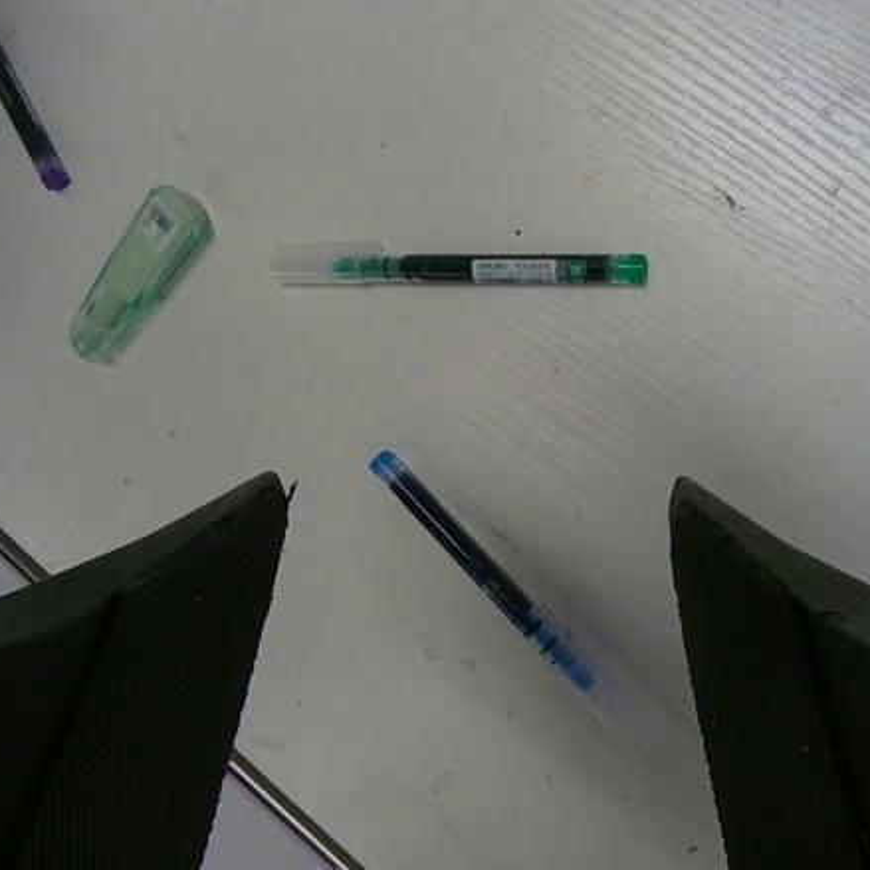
Operator: Would the hand remain short of the green pen seen at <333, 264> following a 0.3 m forward move along its axis? Return JSON.
Robot: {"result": false}
Operator: Would the hand remain short of the blue pen seen at <536, 623> following a 0.02 m forward move along its axis? Return JSON.
Robot: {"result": true}
Operator: What's the lateral misalignment of the green pen seen at <333, 264> relative to the jaws (metres)? No need to be exact. Return JSON. Count right as positive.
Robot: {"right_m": -0.06}
Operator: Is the blue pen seen at <536, 623> on the left or right of the gripper as seen in the photo? Return JSON.
Robot: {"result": "right"}
